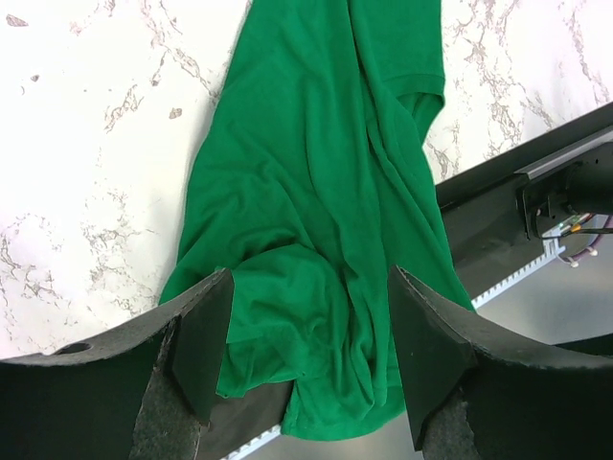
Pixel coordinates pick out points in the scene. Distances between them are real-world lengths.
* **the spot at [266, 38] to the spot at [30, 130] straight line:** 0.18 m
* **range to the spot at [266, 38]:** 0.29 m
* **estimated depth of the spot at [162, 140]:** 0.28 m
* **the spot at [76, 315] to the spot at [76, 291] straight line:** 0.02 m
* **spatial distance the spot at [35, 208] to the spot at [389, 20]:** 0.32 m
* **camera-to-spot at [389, 20] distance:** 0.34 m
